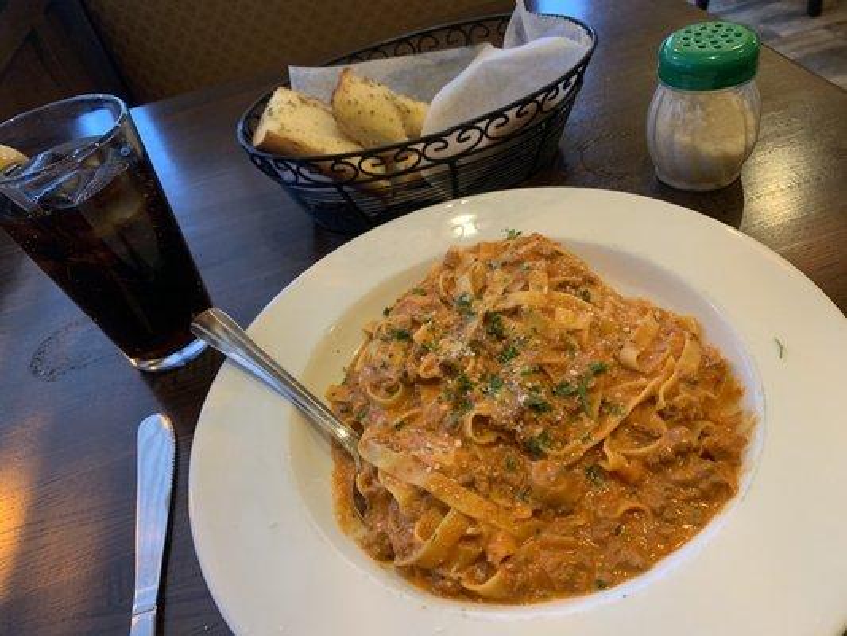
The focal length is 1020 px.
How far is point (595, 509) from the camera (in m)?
0.495
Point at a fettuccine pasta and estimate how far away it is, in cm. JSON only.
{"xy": [534, 430], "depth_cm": 51.1}
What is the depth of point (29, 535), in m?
0.537
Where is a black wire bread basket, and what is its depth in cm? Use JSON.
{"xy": [431, 155], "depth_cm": 63.6}
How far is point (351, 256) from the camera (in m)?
0.616
